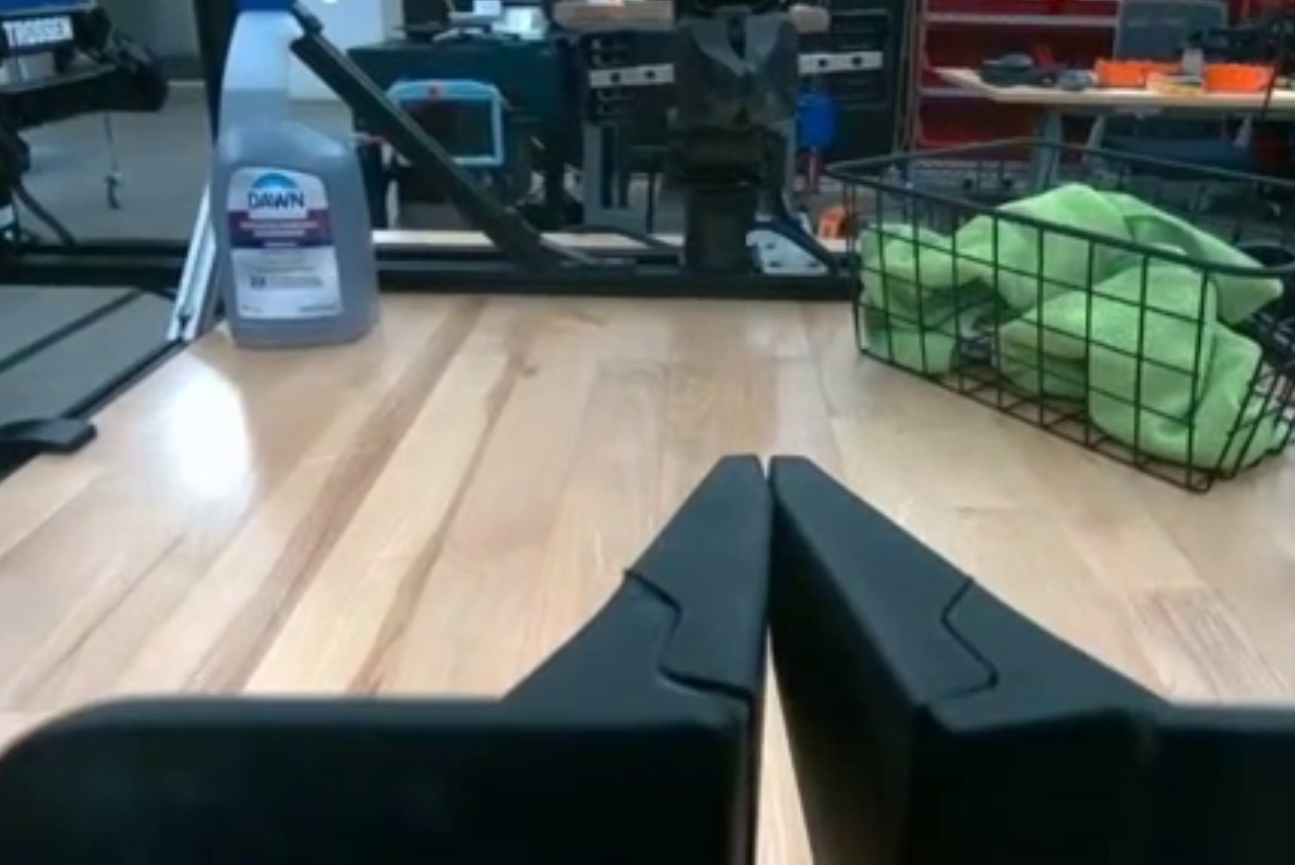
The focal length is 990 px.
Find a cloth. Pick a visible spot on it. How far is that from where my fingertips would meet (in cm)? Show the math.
Where the fingertips would meet: at (774, 490), depth ~ 10.9 cm
Cloth: at (1102, 323), depth ~ 52.1 cm
Forward = object depth - fingertip depth = 52.1 - 10.9 = 41.2 cm
Right of the fingertips ~ 21.4 cm
Down from the fingertips ~ -1.8 cm
Distance = sqrt(forward**2 + right**2 + down**2) = sqrt(41.2**2 + 21.4**2 + (-1.8)**2) = 46.5 cm
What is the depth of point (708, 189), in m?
0.741
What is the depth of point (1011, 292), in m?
0.565
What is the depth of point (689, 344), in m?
0.656
